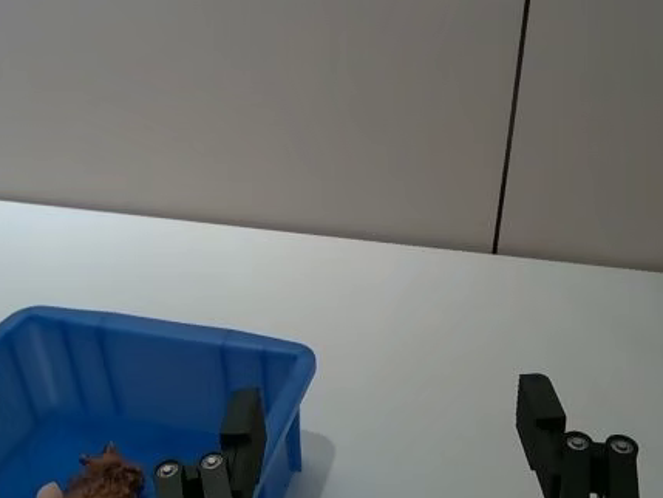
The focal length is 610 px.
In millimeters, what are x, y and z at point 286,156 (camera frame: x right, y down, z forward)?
(-41, -86, 572)

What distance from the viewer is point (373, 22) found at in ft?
1.621

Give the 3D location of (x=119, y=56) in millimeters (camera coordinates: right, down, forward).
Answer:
(-192, -176, 565)

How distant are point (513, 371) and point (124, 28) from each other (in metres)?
0.441

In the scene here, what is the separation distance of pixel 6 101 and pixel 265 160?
267 mm

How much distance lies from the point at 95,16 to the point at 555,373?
1.608 ft

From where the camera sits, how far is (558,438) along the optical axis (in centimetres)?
15.0

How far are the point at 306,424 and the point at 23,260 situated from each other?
12.89 inches

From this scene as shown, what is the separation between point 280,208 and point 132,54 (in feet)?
0.633

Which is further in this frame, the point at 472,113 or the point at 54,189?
the point at 54,189

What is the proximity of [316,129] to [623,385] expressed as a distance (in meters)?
0.329

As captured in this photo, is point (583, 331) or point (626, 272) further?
point (626, 272)

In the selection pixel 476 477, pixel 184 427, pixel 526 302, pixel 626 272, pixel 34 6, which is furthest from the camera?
pixel 34 6

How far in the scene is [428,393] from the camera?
40.1 cm

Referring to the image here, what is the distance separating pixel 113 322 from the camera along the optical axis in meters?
0.350

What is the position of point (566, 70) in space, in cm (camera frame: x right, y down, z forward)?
(18.7, -14.2, 47.1)

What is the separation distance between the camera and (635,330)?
0.453 m

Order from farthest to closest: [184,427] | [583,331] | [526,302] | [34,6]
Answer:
[34,6]
[526,302]
[583,331]
[184,427]

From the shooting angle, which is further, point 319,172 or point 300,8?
point 319,172

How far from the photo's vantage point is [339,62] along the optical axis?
51.6 cm

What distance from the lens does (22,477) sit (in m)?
0.343

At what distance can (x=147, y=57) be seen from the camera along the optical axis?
559 millimetres

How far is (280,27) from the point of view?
51.5 centimetres
